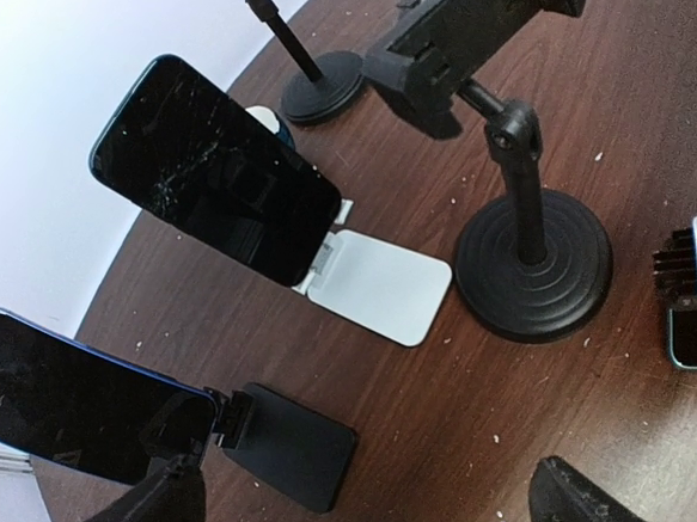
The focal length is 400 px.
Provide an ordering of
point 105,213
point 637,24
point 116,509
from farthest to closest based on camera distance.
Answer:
1. point 105,213
2. point 637,24
3. point 116,509

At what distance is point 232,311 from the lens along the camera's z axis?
1.232 feet

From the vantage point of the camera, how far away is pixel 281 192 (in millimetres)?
226

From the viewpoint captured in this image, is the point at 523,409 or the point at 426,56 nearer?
the point at 426,56

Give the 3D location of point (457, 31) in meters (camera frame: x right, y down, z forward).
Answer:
(0.030, -0.066, 0.099)

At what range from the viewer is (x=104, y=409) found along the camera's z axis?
182 millimetres

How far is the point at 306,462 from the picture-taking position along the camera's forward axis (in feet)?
0.897

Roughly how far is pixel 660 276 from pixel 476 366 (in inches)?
5.49

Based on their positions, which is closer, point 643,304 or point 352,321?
point 643,304

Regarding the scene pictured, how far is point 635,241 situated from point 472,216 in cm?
12.2

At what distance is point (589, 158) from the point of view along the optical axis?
0.269 m

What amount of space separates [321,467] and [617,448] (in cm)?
20.4

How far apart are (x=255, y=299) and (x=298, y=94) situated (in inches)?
9.40

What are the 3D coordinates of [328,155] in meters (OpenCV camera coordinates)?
(-0.021, -0.106, 0.398)

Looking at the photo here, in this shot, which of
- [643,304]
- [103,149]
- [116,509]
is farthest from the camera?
[643,304]

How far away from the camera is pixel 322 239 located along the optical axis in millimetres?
253

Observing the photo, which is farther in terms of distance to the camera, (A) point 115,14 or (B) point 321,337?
(A) point 115,14

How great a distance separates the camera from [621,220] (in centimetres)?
24.1

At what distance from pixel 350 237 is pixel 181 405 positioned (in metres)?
0.191

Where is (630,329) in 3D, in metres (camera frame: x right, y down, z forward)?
(0.182, 0.042, 0.213)

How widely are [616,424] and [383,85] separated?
0.766ft

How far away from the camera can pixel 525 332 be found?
0.234 meters

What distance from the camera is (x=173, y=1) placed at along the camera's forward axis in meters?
0.473
